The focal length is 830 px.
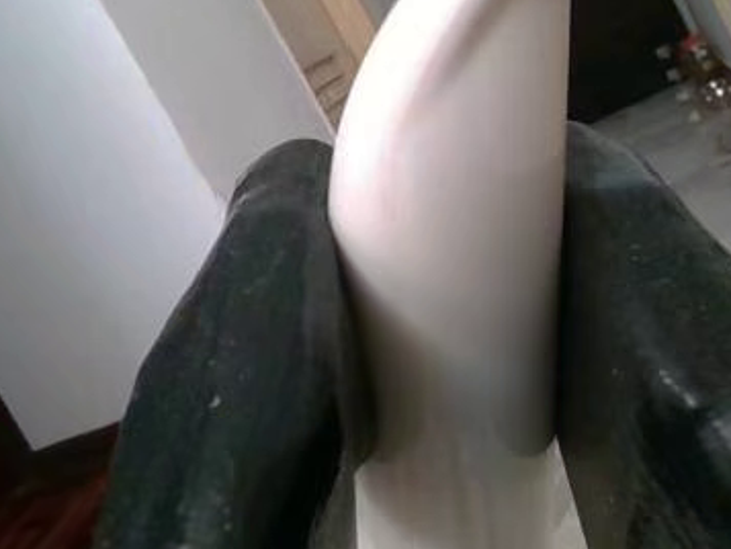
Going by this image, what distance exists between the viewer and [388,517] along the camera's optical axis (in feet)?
0.292

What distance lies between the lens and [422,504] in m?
0.086

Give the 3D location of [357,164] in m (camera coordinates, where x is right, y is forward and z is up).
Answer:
(-0.001, 0.066, 0.009)

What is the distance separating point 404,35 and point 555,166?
0.017m

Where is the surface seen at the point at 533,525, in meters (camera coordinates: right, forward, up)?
(0.018, 0.092, -0.026)

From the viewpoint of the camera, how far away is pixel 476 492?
3.30 inches

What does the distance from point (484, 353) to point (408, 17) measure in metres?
0.030

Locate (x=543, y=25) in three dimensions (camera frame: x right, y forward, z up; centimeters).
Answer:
(1.4, 6.2, 1.9)

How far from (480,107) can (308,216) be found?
18mm

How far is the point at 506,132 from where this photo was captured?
6.3 centimetres

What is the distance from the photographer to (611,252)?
6.9 cm

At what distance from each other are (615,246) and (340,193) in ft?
0.076

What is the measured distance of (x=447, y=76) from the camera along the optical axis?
60 millimetres

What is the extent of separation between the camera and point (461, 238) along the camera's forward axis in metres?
0.066

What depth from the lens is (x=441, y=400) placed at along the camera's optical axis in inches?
3.01

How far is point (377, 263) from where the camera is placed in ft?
0.226
